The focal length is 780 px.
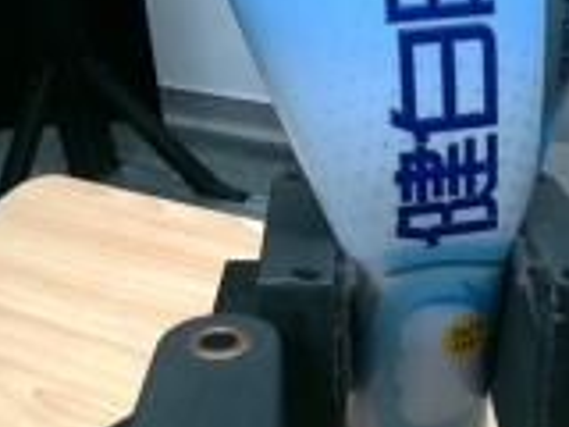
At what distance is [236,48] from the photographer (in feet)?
5.616

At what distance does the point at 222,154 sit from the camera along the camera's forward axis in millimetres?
1765

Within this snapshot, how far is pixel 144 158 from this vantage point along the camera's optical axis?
1.797m

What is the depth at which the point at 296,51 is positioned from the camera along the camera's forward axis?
7.4cm

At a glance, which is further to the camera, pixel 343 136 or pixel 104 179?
pixel 104 179

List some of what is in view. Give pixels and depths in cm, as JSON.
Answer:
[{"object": "blue-and-white toothpaste tube", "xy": [442, 26], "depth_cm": 7.1}]

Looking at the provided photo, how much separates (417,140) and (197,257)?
1.516 ft

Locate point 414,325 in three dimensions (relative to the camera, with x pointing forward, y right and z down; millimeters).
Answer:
(84, 14, 12)

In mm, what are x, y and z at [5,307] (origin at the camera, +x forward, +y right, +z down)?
(510, -177, 59)

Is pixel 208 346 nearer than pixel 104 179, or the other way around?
pixel 208 346

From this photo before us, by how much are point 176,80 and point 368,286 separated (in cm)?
180.1

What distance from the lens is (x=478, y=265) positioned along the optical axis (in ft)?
0.266

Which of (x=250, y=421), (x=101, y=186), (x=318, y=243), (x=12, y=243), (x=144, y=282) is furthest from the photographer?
(x=101, y=186)

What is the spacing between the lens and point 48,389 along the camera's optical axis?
1.475 ft

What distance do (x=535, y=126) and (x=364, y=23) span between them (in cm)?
2.0

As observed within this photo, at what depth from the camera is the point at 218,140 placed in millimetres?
1816

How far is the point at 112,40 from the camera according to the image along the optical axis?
1.608m

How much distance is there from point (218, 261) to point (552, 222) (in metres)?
0.450
